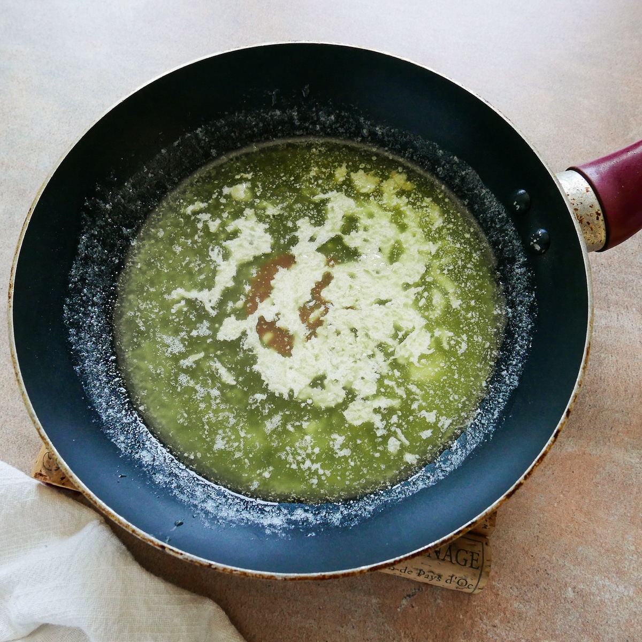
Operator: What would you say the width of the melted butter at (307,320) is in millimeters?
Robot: 167 mm
